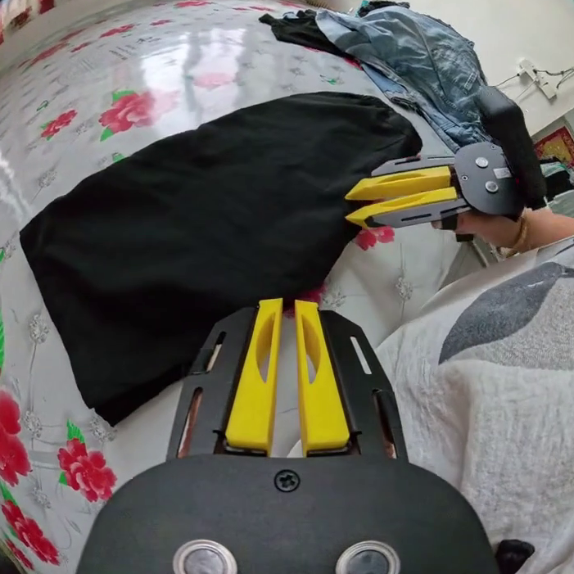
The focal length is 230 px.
The spot at (318, 415) is how far from the camera (m)? Digits only.
0.065
The spot at (91, 277) is how far from the camera (m)? Digits only.
0.184
The spot at (140, 259) is how far from the camera (m)? Digits only.
0.203
The spot at (143, 275) is how far from the camera (m)? Digits only.
0.200
